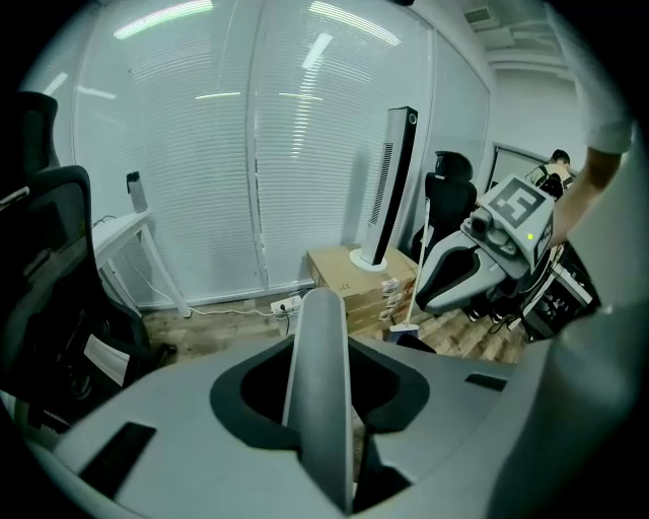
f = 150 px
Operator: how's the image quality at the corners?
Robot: Dark, with heavy fisheye vignetting.
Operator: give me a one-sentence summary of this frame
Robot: A fisheye wrist view of an office area with a grey gripper in front, black chairs, a white and black tower unit by a cardboard box, and an arm near another grey device with a black and white marker.
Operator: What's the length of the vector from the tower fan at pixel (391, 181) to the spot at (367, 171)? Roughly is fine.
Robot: 0.34 meters.
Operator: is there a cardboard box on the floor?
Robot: Yes, near the glass wall.
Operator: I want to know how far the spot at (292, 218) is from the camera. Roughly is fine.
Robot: 0.90 meters.
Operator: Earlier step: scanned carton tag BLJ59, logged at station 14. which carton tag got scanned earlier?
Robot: The scanned carton tag was BLJ59.
